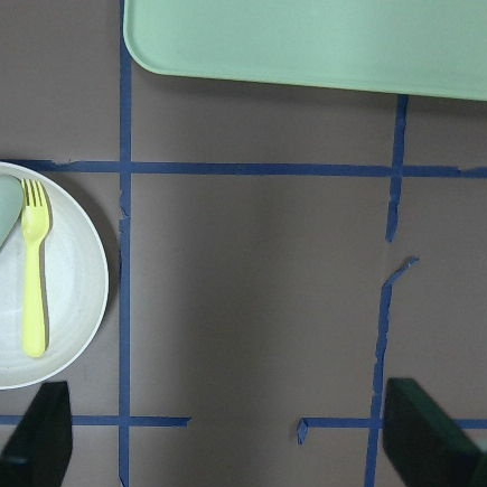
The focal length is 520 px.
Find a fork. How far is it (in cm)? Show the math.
Pixel: (36, 212)
Endpoints: (35, 180), (35, 356)
Size in pixels = 356 - 180 = 176 px
Physical size ~ 15.8 cm
Distance = focal length * physical size / size in pixels = 520 * 15.8 / 176 = 46.7 cm
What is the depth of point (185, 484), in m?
0.509
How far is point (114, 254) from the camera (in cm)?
47.3
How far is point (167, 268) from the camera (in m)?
0.474
